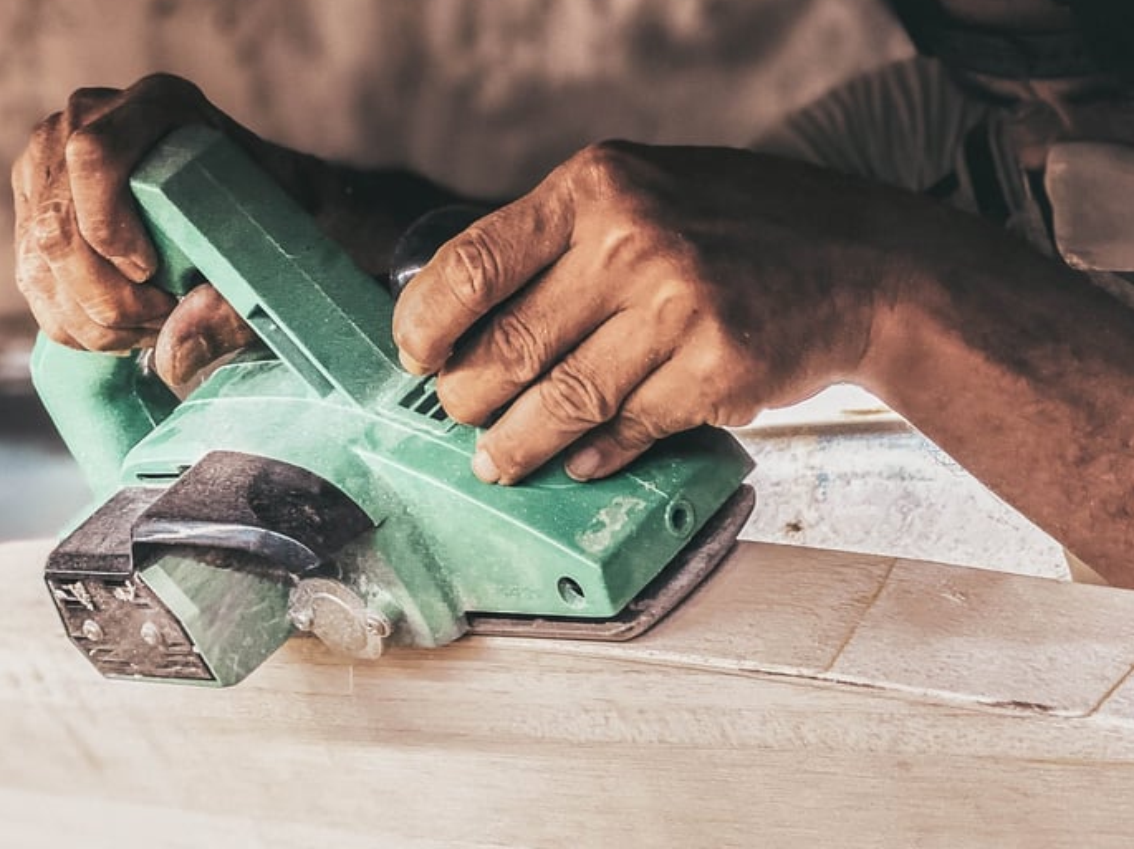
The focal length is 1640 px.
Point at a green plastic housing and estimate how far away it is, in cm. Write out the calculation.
Pixel: (361, 422)
Opposite edges: (40, 343), (648, 580)
Apparent size = sqrt((648 - 40)**2 + (580 - 343)**2) = 653 px
Actual size ~ 24.0 cm
Depth = focal length * actual size / apparent size = 1640 * 24.0 / 653 = 60.3 cm
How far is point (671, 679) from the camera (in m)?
0.555
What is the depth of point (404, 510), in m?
0.578
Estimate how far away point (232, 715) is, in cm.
64.0
